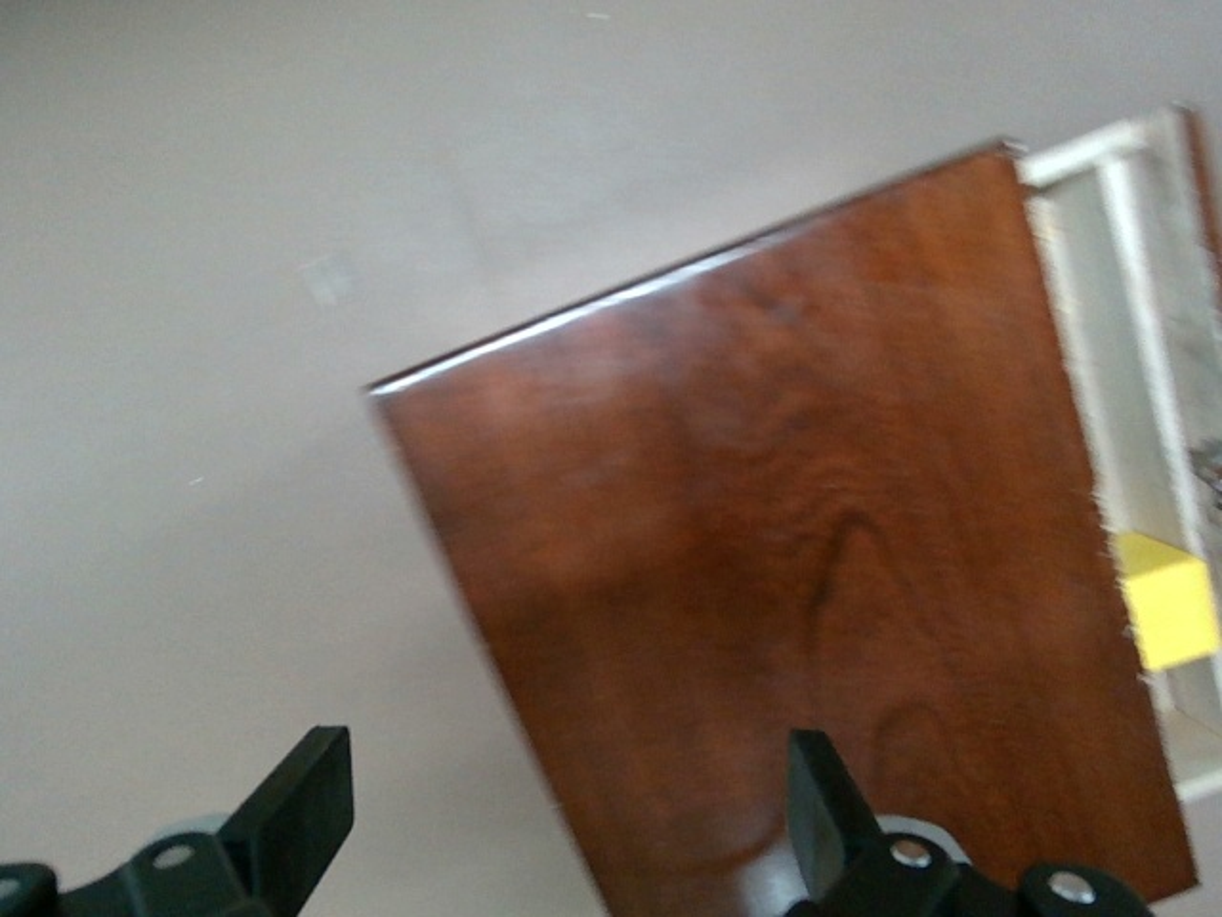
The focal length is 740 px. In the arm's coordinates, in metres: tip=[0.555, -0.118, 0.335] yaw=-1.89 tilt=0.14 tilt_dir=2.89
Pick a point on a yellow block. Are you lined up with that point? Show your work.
Yellow block: pixel (1165, 581)
Going straight down, the gripper lands at: (587, 550)
Offset right in the image ≈ 0.272 m
Offset up in the image ≈ -0.041 m
Image right, in the arm's axes = (cos(yaw), sin(yaw)) = (cos(-1.89), sin(-1.89)) = (-0.314, -0.949)
Image up, in the arm's axes = (-sin(yaw), cos(yaw)) = (0.949, -0.314)
Move = offset right × image right + offset up × image up = 0.272 × (-0.314, -0.949) + (-0.041) × (0.949, -0.314) = (-0.124, -0.245) m
New position = tip + move = (0.555, -0.118) + (-0.124, -0.245) = (0.431, -0.363) m
Length of the move = √((-0.124)² + (-0.245)²) = 0.275 m
Lined up (within 0.02 m)? 0.275 ≥ 0.02, so no
